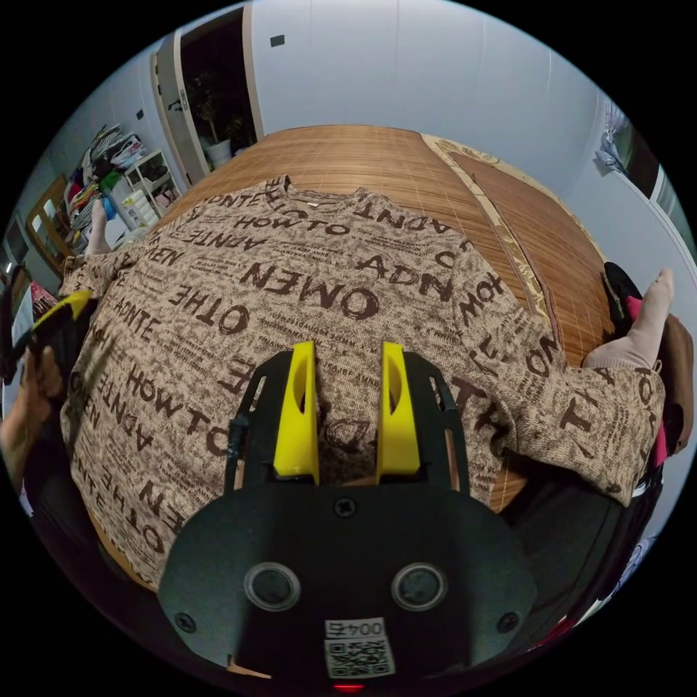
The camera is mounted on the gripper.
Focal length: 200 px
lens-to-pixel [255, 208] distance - 28.0 cm
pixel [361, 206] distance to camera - 26.3 cm
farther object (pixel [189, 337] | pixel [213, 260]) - pixel [213, 260]
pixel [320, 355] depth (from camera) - 17.8 cm
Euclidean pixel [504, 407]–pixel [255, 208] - 43.6 cm
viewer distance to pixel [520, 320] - 18.3 cm
